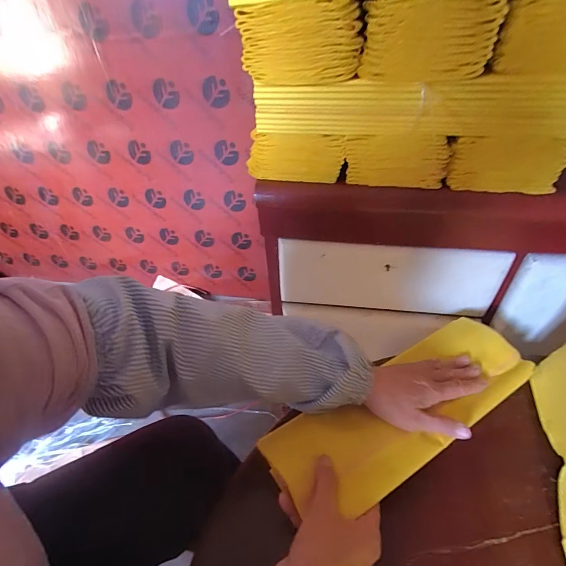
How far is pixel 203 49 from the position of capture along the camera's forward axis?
2.565 ft

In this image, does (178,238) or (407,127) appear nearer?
(407,127)

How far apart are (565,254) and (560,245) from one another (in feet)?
0.069

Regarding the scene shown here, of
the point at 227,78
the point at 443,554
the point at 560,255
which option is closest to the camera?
the point at 443,554

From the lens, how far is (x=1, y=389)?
0.189m

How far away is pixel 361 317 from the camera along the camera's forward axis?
60.1 centimetres

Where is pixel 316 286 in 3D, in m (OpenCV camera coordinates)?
(0.055, 0.008, 0.564)

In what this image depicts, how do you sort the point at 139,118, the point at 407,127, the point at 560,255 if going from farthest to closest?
the point at 139,118
the point at 560,255
the point at 407,127

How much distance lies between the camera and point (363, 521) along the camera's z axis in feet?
0.961

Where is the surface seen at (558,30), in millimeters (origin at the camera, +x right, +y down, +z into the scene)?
(246, -223, 325)

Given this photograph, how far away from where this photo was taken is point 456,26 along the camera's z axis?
33.2 cm

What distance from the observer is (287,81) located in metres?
0.392

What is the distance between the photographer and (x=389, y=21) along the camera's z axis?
34.2 cm

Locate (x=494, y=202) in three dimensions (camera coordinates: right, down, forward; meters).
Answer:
(0.259, -0.096, 0.427)

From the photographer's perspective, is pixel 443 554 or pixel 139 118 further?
pixel 139 118

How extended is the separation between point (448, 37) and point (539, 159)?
0.167 m

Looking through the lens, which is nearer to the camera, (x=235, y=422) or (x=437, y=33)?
(x=437, y=33)

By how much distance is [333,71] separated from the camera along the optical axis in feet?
1.242

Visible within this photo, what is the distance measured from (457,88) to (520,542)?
0.466 meters

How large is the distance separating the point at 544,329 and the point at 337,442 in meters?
0.410

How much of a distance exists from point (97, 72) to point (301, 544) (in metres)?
1.095

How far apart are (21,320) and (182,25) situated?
88.0cm

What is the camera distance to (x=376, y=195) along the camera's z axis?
0.446 meters
